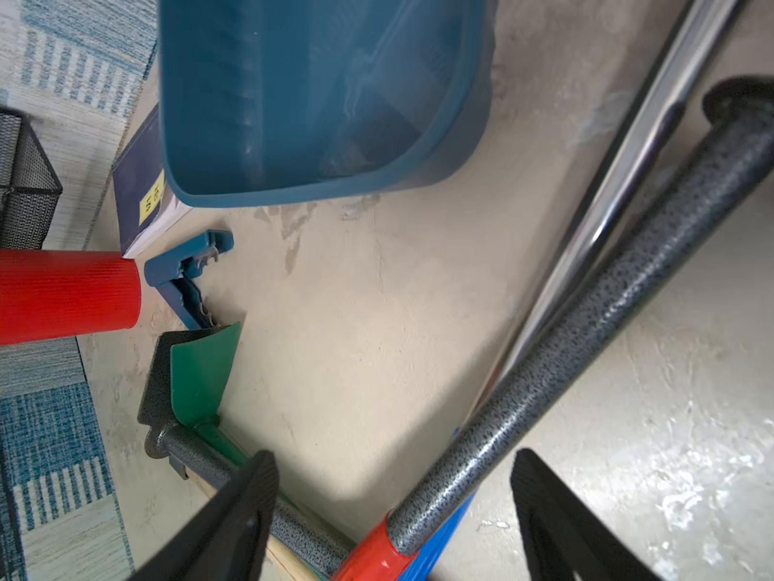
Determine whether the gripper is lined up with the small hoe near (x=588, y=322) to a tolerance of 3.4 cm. no
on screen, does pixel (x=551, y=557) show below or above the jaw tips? below
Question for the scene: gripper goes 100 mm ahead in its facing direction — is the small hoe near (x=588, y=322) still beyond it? no
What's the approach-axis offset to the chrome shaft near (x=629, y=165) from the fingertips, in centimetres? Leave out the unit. 9.2
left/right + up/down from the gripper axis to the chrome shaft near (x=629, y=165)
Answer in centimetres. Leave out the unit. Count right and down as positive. (10.5, -6.8)
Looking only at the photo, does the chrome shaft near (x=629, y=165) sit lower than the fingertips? no
